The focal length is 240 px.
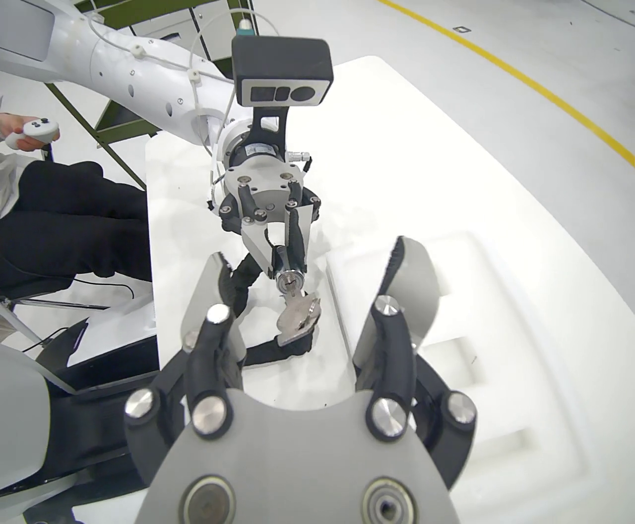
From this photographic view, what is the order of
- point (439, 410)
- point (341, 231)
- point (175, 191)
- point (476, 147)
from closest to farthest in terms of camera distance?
point (439, 410), point (341, 231), point (476, 147), point (175, 191)

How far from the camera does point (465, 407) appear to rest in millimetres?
68

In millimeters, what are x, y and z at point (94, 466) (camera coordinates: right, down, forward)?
(-475, 471, 474)

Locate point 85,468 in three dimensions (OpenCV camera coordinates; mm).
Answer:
(-490, 470, 464)

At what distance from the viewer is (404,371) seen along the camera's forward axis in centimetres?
6.7

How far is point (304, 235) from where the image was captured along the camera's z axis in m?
0.189

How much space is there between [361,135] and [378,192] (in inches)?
5.57

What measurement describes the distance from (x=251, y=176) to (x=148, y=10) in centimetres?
80.7

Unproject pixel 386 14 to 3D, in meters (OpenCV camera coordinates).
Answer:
(0.775, -2.385, 2.175)

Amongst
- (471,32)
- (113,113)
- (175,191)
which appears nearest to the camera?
(175,191)

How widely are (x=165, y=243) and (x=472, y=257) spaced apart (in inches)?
18.16

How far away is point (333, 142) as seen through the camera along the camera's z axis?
0.447 metres

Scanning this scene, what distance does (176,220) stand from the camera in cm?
42.2

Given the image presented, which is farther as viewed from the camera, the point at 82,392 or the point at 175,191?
the point at 82,392

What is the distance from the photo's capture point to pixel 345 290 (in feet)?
0.946

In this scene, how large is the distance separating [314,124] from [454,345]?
45.4 centimetres

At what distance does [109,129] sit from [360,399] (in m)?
1.163

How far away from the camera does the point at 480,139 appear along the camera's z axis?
4.087 ft

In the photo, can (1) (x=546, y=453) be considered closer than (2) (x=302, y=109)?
Yes

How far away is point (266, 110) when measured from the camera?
0.681 feet

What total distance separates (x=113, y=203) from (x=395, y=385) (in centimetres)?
76.3

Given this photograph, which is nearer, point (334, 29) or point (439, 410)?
point (439, 410)

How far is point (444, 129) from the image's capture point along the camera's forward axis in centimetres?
42.4
